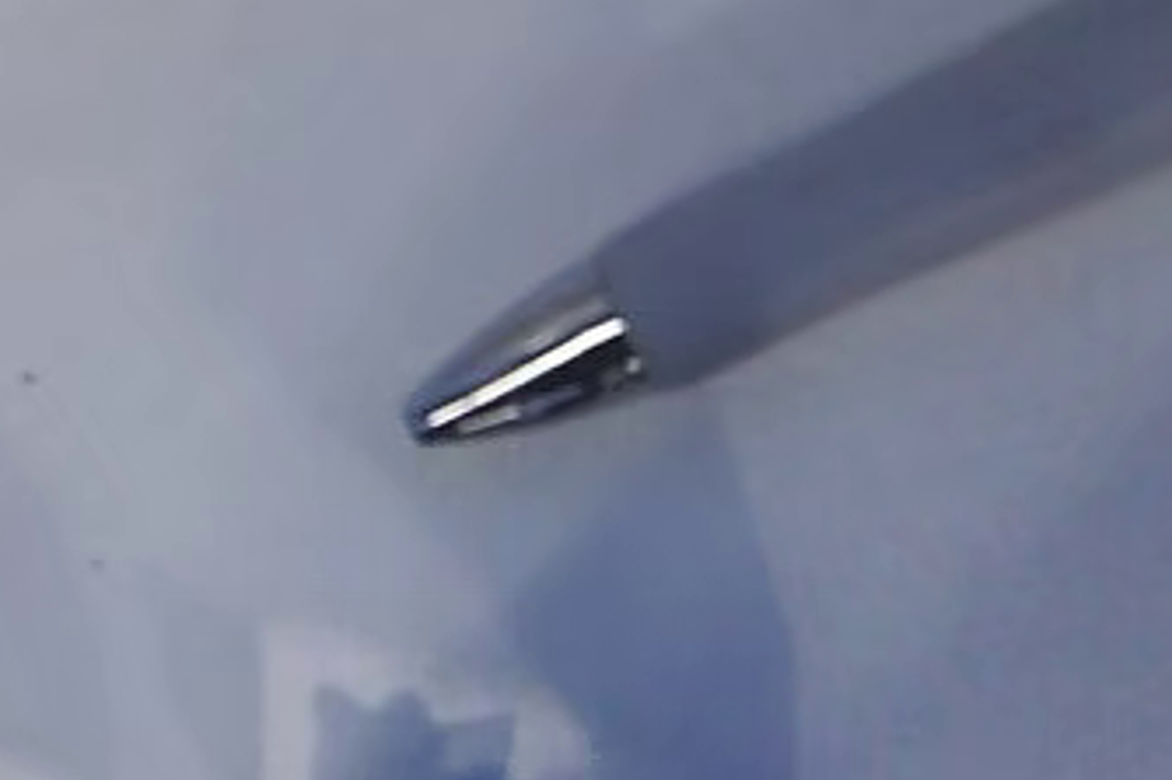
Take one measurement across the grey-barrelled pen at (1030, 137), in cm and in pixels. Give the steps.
Physical size ≈ 1.1 cm
Endpoints: (987, 44), (1064, 209)
Apparent size = √((1064 − 987)² + (209 − 44)²) = 182 px
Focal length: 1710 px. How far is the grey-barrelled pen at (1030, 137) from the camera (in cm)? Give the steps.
Depth = focal length × physical size ÷ apparent size = 1710 × 1.1 ÷ 182 = 10.3 cm
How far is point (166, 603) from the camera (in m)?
0.127
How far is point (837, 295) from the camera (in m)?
0.107
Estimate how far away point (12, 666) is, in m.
0.129
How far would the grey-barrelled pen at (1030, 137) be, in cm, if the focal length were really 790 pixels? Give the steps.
Depth = focal length × physical size ÷ apparent size = 790 × 1.1 ÷ 182 = 4.8 cm
